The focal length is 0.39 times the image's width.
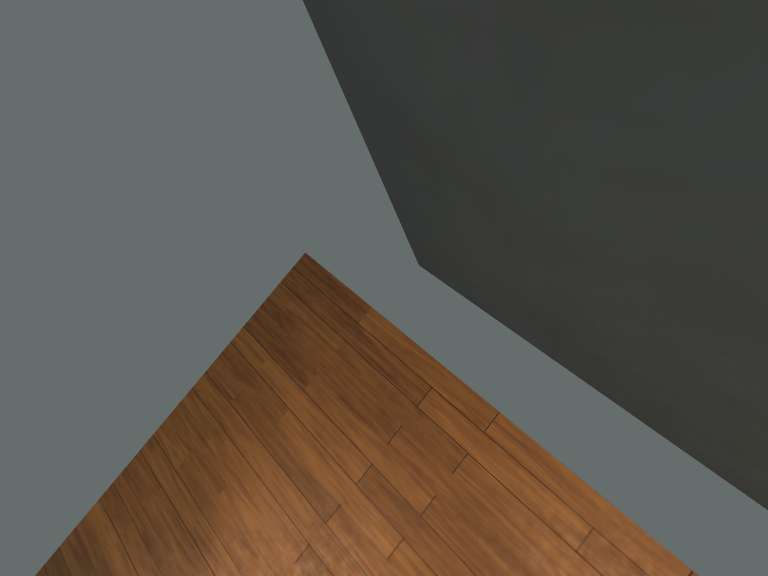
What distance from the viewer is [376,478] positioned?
1664 mm

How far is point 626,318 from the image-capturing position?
0.750 meters

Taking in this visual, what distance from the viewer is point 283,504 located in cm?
174.7

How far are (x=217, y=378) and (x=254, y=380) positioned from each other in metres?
0.281

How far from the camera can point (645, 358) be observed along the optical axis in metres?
0.862

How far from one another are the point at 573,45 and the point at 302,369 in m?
1.904

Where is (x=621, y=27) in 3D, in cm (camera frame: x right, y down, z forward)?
(22.4, -24.6, 29.8)

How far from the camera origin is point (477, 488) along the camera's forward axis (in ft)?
5.046

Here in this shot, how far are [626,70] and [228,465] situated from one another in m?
2.345

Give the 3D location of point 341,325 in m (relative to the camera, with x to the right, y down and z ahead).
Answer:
(-0.263, 0.232, 1.949)

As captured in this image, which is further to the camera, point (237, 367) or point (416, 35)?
point (237, 367)

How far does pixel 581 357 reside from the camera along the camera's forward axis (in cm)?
125.1

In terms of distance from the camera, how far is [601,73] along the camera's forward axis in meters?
0.342

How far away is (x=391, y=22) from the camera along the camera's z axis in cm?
48.1

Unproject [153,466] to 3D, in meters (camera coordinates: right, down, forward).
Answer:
(-1.472, 1.140, 2.012)

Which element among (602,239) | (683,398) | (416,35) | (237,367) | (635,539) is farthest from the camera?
(237,367)

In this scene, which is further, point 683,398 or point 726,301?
point 683,398

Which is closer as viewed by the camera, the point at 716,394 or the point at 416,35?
the point at 416,35

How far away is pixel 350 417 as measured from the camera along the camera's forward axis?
1.784 metres

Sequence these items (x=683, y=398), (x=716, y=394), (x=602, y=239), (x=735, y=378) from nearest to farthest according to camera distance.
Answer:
(x=602, y=239), (x=735, y=378), (x=716, y=394), (x=683, y=398)

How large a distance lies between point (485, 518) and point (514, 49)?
1.807 m

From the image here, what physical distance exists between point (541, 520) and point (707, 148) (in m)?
1.686

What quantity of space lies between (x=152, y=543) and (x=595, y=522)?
7.916 ft
